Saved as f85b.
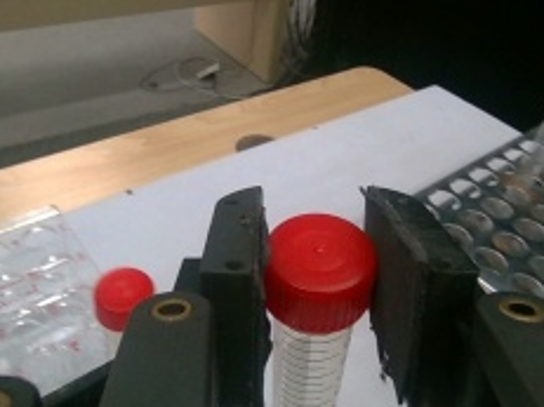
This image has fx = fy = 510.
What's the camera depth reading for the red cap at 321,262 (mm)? 93 millimetres or so.
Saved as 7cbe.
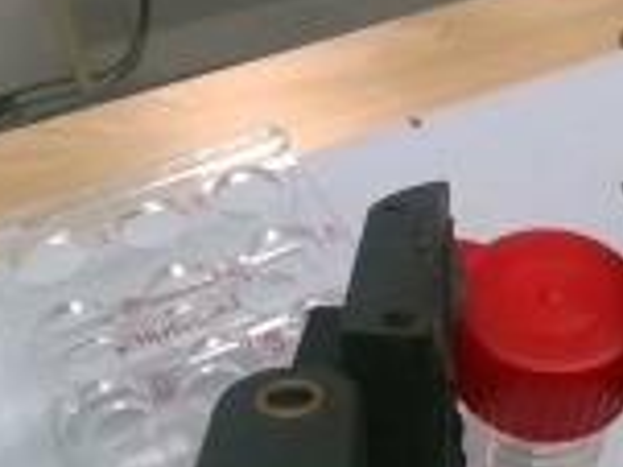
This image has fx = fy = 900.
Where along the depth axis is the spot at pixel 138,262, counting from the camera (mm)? Depth: 211 millimetres.
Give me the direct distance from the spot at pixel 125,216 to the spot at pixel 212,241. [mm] They're about 23 millimetres apart.
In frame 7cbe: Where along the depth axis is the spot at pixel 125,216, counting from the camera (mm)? That's 221 millimetres.
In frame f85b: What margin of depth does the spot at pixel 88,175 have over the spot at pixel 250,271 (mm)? About 366 millimetres.
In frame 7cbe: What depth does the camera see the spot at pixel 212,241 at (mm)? The spot at pixel 212,241 sits about 213 millimetres away.
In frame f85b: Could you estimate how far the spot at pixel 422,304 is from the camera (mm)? I'd estimate 74 millimetres.
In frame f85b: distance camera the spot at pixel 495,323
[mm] I'd estimate 65 millimetres.
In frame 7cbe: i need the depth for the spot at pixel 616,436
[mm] Around 241 millimetres.
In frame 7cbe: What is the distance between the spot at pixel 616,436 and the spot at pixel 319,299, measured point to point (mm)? My estimate is 104 millimetres.
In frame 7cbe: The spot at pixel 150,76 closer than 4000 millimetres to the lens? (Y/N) Y
